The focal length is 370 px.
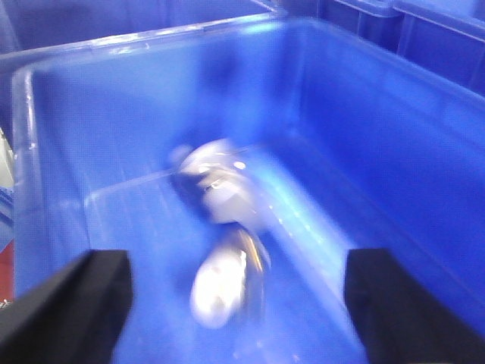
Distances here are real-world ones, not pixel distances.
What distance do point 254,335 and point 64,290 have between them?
0.255 metres

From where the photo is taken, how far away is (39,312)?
3.01 inches

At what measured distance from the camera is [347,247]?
38.0cm

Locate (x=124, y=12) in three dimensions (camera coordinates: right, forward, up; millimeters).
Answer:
(-216, 740, 301)

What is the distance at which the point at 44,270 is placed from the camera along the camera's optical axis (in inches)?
7.86

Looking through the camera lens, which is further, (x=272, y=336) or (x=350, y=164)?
(x=350, y=164)

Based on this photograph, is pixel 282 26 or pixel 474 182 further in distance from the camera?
pixel 282 26

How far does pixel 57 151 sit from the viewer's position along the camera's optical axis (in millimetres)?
325

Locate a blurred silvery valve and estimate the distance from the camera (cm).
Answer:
(230, 199), 40.3 cm

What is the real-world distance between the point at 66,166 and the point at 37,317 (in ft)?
0.960

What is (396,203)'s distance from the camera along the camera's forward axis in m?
0.380

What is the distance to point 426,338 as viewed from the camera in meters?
0.071

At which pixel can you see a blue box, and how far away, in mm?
(379,114), 373 mm

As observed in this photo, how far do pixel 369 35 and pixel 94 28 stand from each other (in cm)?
53.4

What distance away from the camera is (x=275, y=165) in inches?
18.61

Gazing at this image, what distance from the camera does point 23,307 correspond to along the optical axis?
0.078 m

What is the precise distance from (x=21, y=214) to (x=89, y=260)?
0.475ft

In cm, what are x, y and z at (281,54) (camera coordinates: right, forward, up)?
(5.7, 45.3, 13.4)

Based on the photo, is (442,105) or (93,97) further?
(93,97)
